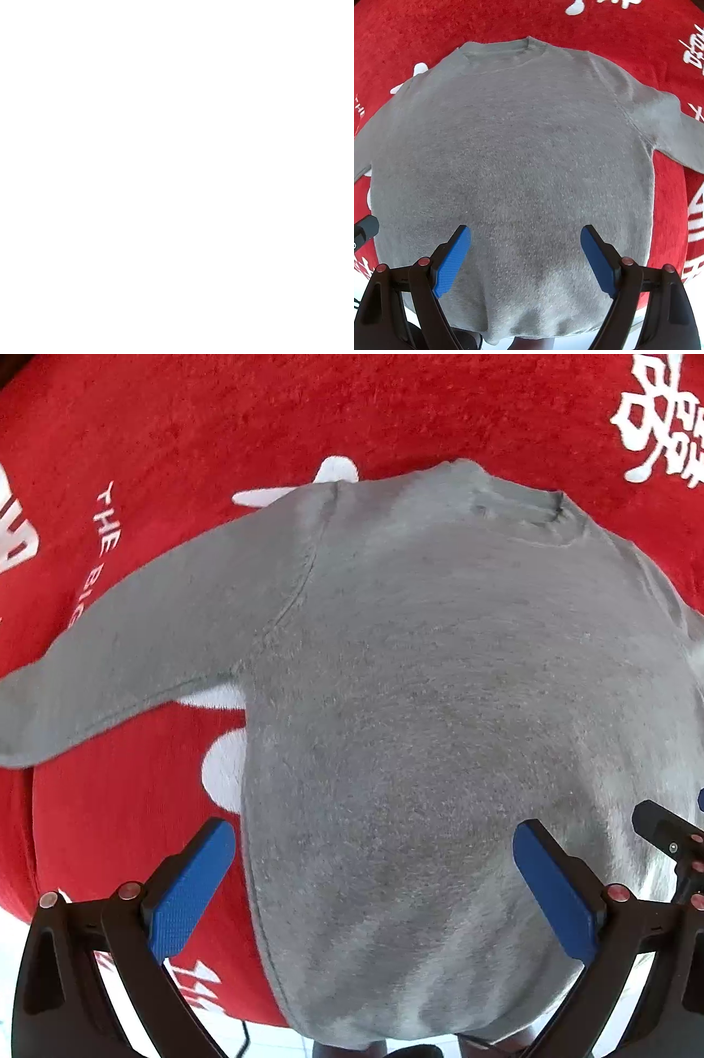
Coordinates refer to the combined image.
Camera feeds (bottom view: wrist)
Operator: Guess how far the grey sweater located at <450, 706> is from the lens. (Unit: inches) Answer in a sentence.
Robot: Along the camera's viewing axis, the grey sweater located at <450, 706> is 6.9 in out.
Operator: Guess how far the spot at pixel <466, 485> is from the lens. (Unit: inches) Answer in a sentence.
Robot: Along the camera's viewing axis, the spot at pixel <466, 485> is 8.4 in out.
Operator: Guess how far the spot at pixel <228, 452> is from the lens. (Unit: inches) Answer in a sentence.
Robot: Along the camera's viewing axis, the spot at pixel <228, 452> is 8.2 in out.
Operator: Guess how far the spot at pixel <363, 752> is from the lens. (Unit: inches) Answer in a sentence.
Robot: Along the camera's viewing axis, the spot at pixel <363, 752> is 6.5 in out.
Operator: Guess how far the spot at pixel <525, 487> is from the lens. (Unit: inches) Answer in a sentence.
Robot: Along the camera's viewing axis, the spot at pixel <525, 487> is 8.3 in out.
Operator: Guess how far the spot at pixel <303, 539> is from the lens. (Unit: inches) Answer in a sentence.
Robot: Along the camera's viewing axis, the spot at pixel <303, 539> is 8.0 in out.
